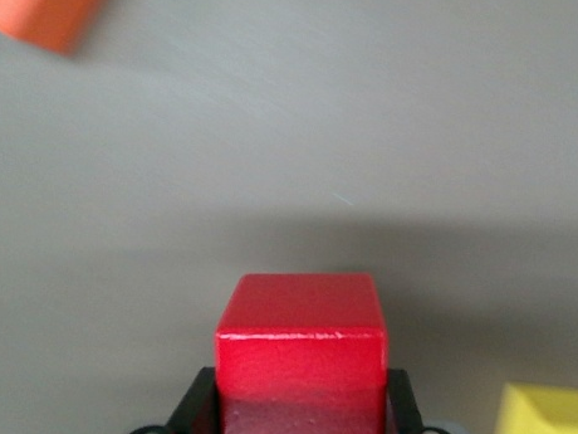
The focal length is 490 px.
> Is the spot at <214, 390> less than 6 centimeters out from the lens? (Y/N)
N.
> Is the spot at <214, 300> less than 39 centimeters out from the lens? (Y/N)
Y.
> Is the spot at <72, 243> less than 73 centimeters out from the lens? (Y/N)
Y.
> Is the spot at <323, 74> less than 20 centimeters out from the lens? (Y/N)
N.
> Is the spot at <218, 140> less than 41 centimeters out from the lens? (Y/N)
Y.
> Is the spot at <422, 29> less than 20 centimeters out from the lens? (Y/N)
N.
